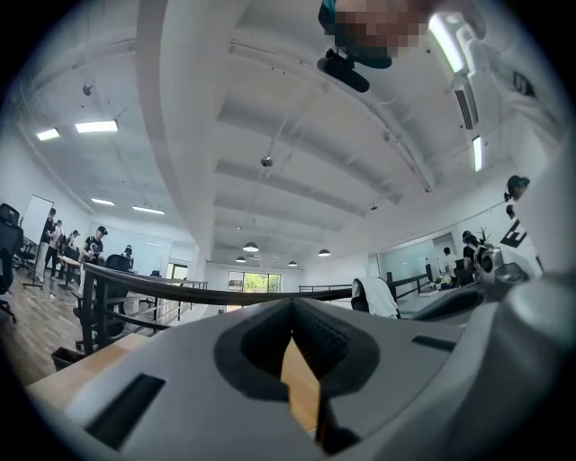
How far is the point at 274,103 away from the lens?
5.469 feet

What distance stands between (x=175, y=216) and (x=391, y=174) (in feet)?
20.750

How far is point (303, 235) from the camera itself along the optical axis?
5.690m

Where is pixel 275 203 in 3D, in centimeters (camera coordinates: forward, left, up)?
(414.8, 38.7, 83.4)

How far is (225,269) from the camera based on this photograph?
5.062 metres

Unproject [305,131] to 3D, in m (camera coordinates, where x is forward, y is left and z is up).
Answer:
(2.089, -0.305, 1.756)

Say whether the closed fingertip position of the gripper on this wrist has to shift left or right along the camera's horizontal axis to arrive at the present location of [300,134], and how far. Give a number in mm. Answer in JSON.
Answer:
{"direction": "right", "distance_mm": 209}

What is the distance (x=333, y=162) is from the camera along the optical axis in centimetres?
264.2

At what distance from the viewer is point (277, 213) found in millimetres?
4546

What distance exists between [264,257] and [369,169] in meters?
4.971

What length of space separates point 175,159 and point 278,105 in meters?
1.691

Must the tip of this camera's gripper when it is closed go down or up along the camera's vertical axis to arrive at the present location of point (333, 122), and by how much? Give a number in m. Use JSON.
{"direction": "up", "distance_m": 1.904}

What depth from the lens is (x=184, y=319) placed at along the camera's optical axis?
2281 millimetres

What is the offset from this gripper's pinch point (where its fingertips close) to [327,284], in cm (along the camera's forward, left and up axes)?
(513.7, -158.5, -217.7)

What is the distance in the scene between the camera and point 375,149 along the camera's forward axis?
2293mm

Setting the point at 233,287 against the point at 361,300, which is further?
the point at 233,287

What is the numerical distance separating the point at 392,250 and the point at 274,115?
21.229 feet

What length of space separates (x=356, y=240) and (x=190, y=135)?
5628 millimetres

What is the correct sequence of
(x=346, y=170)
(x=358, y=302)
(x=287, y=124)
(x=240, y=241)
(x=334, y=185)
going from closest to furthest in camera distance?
(x=358, y=302), (x=287, y=124), (x=346, y=170), (x=334, y=185), (x=240, y=241)

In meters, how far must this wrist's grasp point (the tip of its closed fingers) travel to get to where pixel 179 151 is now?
1.911

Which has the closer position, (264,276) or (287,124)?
(287,124)

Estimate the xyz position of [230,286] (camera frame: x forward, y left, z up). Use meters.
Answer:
(4.843, 2.240, -2.224)

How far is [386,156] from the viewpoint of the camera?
7.894 feet

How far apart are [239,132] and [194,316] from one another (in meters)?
4.440

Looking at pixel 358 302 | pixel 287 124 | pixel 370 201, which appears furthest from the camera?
pixel 370 201

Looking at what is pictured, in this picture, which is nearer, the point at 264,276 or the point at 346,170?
the point at 346,170

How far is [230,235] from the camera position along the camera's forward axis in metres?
5.263
